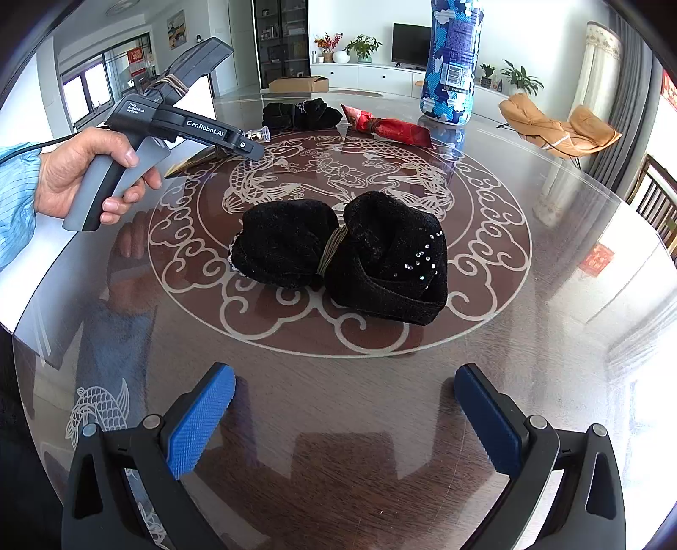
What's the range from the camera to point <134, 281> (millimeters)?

150 millimeters.

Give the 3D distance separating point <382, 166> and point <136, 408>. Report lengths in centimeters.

27.4 centimeters.

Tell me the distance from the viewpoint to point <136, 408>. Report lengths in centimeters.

9.9 centimeters.

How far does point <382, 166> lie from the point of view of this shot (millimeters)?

231 millimeters.

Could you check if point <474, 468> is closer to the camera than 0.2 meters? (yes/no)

Yes.

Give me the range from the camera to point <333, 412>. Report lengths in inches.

4.2 inches.

